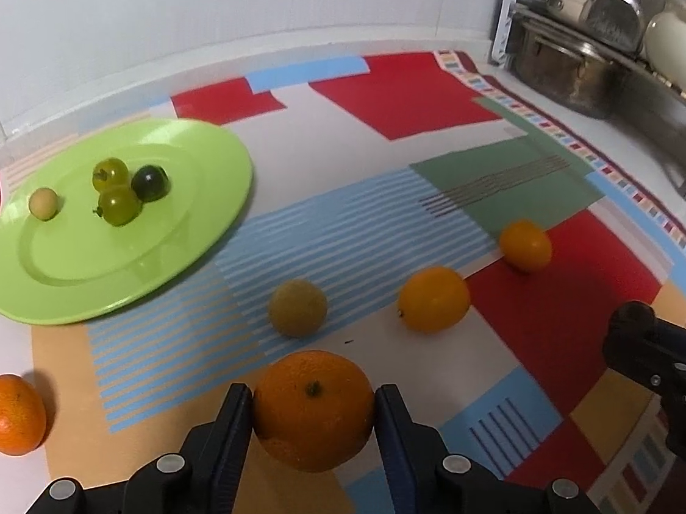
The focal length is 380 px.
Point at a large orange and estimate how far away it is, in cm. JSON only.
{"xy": [315, 397], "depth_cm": 9.9}
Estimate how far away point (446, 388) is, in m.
0.17
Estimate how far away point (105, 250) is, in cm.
21.5
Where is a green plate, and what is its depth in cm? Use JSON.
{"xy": [71, 266], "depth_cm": 20.7}
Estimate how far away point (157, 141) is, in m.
0.28
